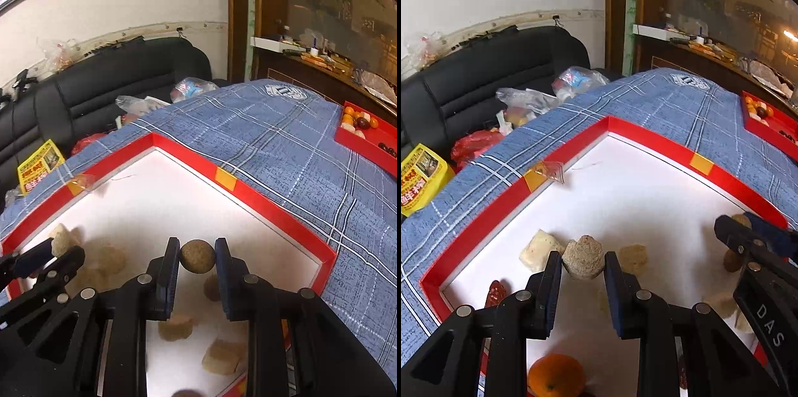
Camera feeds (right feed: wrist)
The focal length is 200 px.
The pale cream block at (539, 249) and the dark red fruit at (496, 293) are 4.5cm apart.
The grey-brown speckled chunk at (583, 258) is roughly 2.4cm across.
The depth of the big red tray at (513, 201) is 15.9cm.
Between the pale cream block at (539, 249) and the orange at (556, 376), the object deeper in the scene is the pale cream block.
